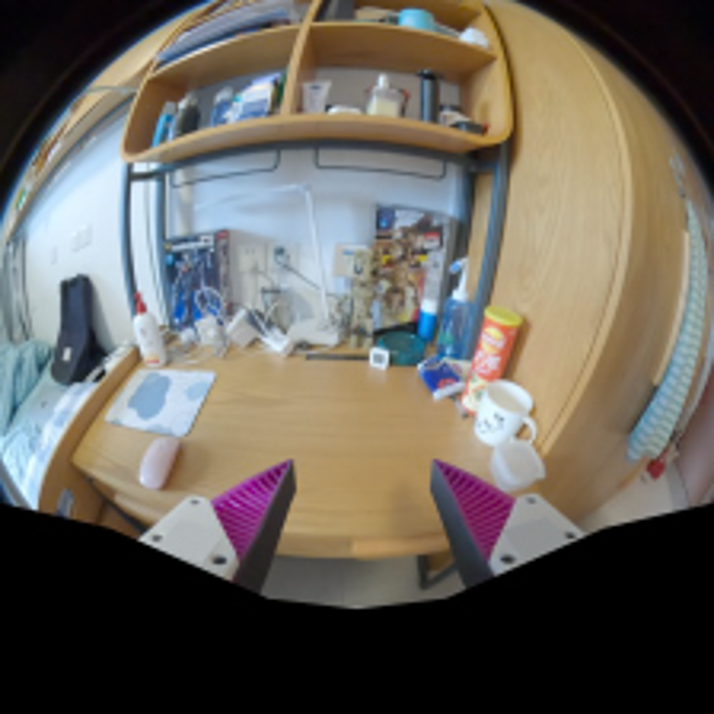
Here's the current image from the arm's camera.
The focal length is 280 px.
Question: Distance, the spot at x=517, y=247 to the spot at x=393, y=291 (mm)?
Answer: 361 mm.

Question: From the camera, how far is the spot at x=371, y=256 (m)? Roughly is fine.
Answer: 0.62 m.

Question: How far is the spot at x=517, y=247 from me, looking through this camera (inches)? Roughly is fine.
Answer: 18 in.

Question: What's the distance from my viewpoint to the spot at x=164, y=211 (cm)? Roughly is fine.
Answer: 60 cm.

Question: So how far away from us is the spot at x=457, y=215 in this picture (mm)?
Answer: 674 mm.

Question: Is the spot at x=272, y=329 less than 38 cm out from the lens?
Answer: No.

